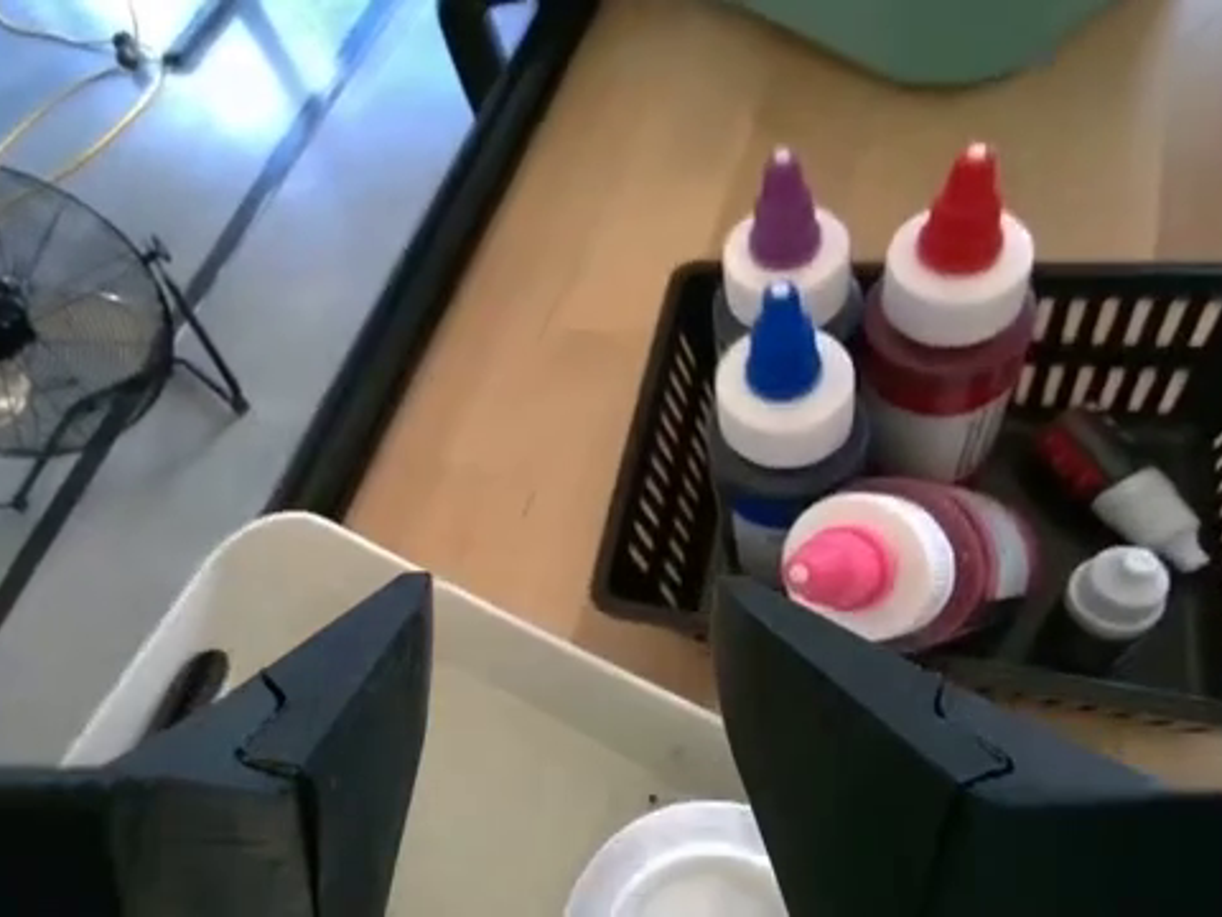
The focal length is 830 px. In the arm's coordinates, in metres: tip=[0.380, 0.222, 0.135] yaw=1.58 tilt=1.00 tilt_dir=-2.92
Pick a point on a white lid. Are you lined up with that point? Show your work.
White lid: pixel (683, 869)
Spot straight below the gripper: (696, 829)
Error right in the image ≈ 0.008 m
Error up in the image ≈ -0.028 m
Image right, in the arm's axes = (cos(yaw), sin(yaw)) = (cos(1.58), sin(1.58)) = (-0.009, 1.000)
Image up, in the arm's axes = (-sin(yaw), cos(yaw)) = (-1.000, -0.009)
Move = error right · image right + error up · image up = 0.008 · (-0.009, 1.000) + (-0.028) · (-1.000, -0.009) = (0.028, 0.008) m
Target = tip + move = (0.380, 0.222) + (0.028, 0.008) = (0.408, 0.230) m
Distance to move = √(0.028² + 0.008²) = 0.029 m
Lined up (within 0.02 m)? 0.029 ≥ 0.02, so no
